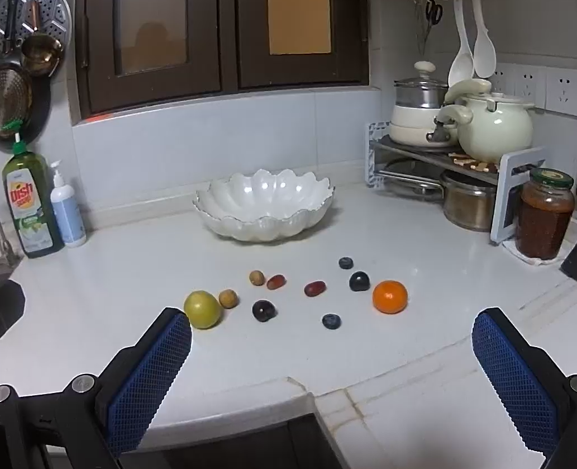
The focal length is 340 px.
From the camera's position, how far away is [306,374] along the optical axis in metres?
0.354

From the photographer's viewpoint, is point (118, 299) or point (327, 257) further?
point (327, 257)

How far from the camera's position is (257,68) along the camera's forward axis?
0.784 m

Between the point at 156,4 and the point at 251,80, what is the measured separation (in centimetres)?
32.2

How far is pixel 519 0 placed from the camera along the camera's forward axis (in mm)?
469

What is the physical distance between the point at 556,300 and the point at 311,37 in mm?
819

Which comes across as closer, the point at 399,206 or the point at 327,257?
the point at 327,257

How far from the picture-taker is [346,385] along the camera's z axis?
1.095ft

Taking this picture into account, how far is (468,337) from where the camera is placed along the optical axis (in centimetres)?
36.7

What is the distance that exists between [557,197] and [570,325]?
21.4 centimetres

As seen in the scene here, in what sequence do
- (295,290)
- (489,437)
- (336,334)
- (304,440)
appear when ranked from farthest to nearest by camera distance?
(295,290)
(336,334)
(304,440)
(489,437)

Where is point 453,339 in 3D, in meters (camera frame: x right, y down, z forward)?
(0.194, 0.131, 0.369)

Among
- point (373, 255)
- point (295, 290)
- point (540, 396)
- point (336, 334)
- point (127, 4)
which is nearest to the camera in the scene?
point (540, 396)

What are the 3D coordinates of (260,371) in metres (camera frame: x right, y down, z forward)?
(-0.034, 0.153, 0.364)

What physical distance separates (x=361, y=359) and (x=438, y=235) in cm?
34.6

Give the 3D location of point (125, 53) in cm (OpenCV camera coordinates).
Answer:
(-41.3, -42.4, 68.9)

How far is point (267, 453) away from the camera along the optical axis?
1.118 feet

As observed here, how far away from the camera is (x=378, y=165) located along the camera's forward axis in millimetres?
841

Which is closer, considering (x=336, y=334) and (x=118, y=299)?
(x=336, y=334)

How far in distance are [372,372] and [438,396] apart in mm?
77

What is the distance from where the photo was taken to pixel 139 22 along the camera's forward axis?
0.664 metres

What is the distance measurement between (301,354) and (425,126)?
1.744ft

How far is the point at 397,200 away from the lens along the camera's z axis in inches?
30.56
